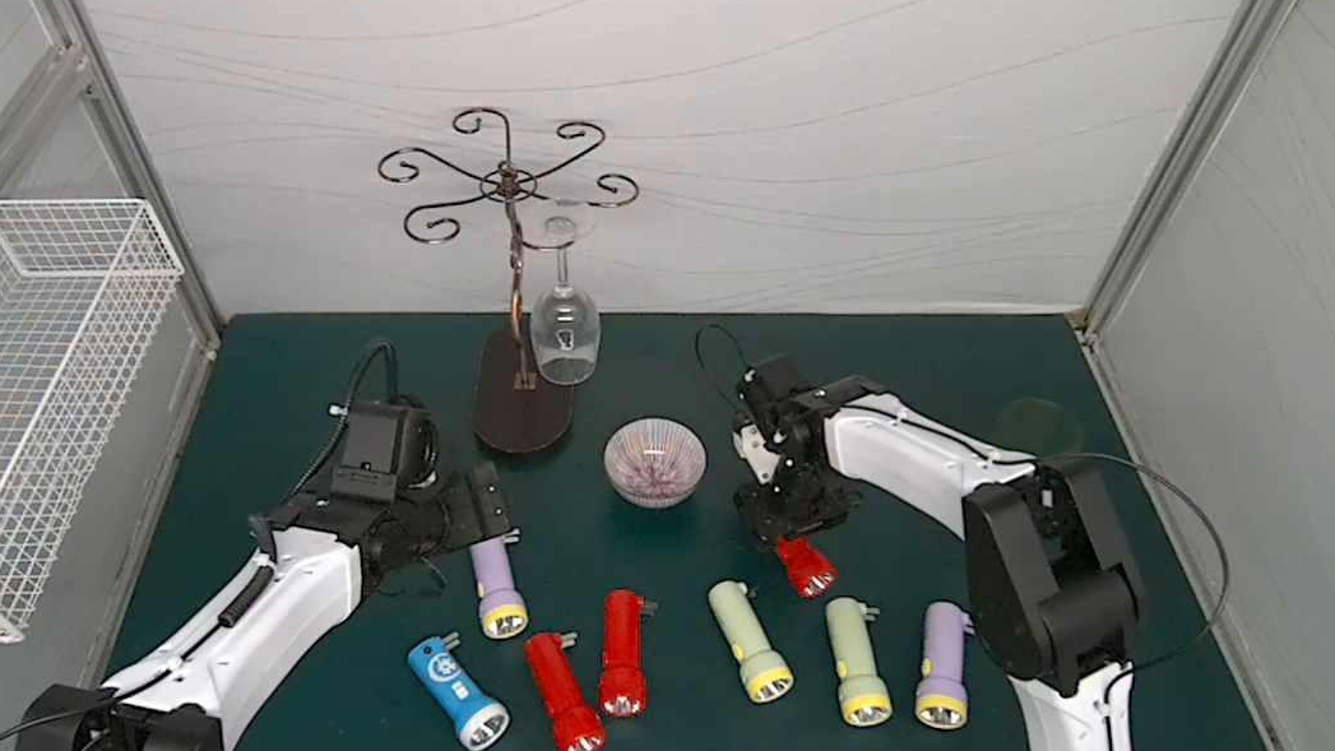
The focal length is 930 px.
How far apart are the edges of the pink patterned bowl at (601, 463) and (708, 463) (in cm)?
12.1
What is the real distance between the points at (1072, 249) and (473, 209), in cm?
77.9
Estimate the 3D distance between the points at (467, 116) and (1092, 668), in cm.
76.8
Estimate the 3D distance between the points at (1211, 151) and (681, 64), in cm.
60.5
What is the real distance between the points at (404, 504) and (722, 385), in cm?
55.0
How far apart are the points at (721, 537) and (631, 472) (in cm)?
12.5
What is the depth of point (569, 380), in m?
0.948
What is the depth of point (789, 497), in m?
0.890
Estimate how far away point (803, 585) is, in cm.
97.7
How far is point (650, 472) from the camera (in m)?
1.069
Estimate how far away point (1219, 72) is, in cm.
98.6
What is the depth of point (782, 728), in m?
0.897
